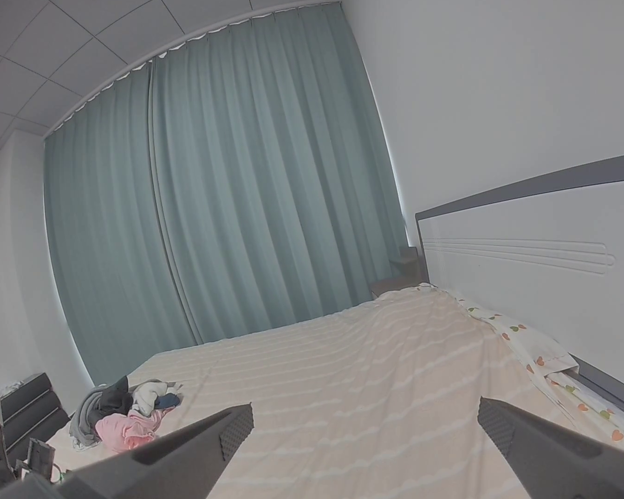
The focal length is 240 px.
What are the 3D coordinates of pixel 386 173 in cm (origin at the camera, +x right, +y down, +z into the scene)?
(52.1, -55.7, 166.1)

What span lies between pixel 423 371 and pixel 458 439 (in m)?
0.18

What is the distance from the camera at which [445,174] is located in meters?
0.91

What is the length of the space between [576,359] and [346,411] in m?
0.58

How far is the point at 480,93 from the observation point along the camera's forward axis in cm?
54.4

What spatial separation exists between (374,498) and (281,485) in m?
0.19

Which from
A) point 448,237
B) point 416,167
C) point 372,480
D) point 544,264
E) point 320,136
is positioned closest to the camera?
point 372,480

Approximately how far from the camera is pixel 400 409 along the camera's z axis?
15.67 inches

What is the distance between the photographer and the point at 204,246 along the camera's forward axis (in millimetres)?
1751

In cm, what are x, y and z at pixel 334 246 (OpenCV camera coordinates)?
(15.3, -2.1, 169.0)

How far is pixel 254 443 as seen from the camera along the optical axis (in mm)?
472

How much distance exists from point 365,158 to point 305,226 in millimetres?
655

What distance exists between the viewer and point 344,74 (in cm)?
166.9

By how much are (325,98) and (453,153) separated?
1.24m

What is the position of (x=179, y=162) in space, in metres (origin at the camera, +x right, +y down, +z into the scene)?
(-1.020, -0.673, 1.746)

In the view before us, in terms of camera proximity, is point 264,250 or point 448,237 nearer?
point 448,237

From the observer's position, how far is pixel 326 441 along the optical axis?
41.5 cm

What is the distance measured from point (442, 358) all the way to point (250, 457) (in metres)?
0.50

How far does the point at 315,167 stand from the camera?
169.1 centimetres

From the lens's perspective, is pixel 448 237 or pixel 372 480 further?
pixel 448 237

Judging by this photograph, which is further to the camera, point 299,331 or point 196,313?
point 196,313

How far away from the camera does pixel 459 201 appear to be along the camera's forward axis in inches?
32.35

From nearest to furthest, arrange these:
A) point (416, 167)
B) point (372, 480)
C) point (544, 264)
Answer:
point (372, 480)
point (544, 264)
point (416, 167)
